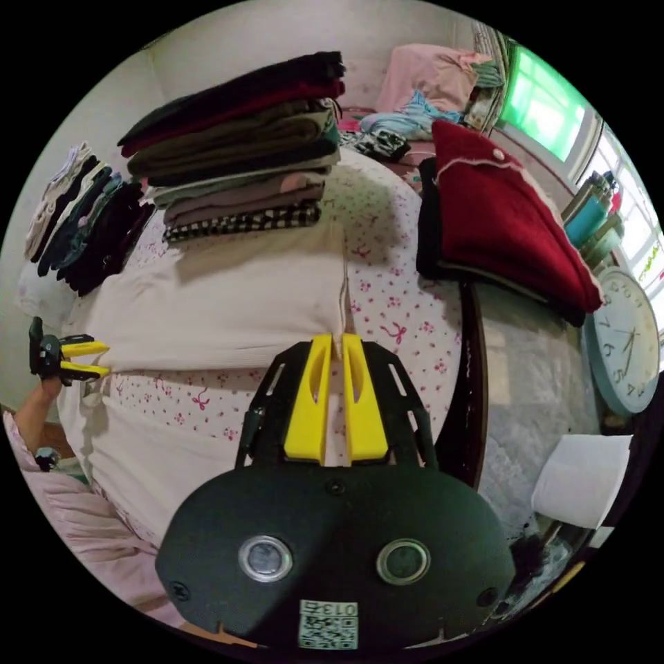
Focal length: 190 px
Operator: From the camera, how far is the spot at (263, 191)? Report lengths in mm. Format: JSON
Robot: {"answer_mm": 254}
Operator: Which is further into the scene, the spot at (315, 188) or the spot at (443, 393)? Format: JSON
Robot: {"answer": "spot at (315, 188)"}
Operator: Roughly how far is the spot at (189, 396) from the spot at (263, 191) in the actual scene? Report lengths in mm. Format: JSON
Robot: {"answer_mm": 339}
Operator: Of the spot at (337, 410) and the spot at (329, 256), which sits deeper in the scene? Format: JSON
Robot: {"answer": "spot at (329, 256)"}
Operator: Next, the distance between the spot at (443, 393) and the spot at (337, 410). Report lengths in mm. Format: JSON
Robot: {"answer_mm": 135}
